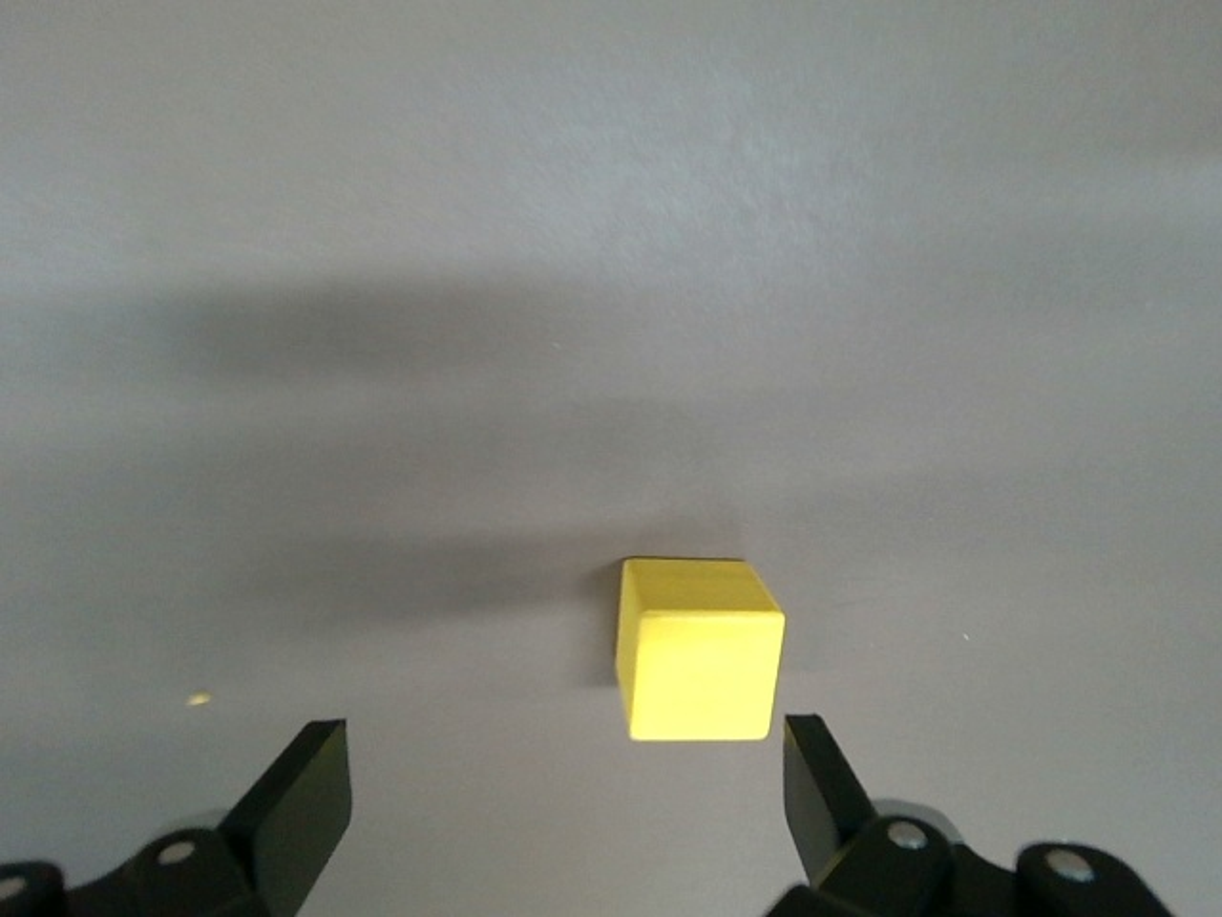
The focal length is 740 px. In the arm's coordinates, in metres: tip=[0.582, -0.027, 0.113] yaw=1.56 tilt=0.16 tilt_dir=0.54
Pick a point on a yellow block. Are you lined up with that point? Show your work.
Yellow block: pixel (701, 625)
Spot straight below the gripper: (556, 540)
Offset right in the image: about 0.045 m
Offset up in the image: about -0.014 m
Image right, in the arm's axes = (cos(yaw), sin(yaw)) = (cos(1.56), sin(1.56)) = (0.011, 1.000)
Image up, in the arm's axes = (-sin(yaw), cos(yaw)) = (-1.000, 0.011)
Move = offset right * image right + offset up * image up = 0.045 * (0.011, 1.000) + (-0.014) * (-1.000, 0.011) = (0.014, 0.045) m
Goal = tip + move = (0.582, -0.027) + (0.014, 0.045) = (0.596, 0.018) m
Length of the move = sqrt(0.014^2 + 0.045^2) = 0.047 m
Lined up (within 0.02 m)? 0.047 >= 0.02, so no
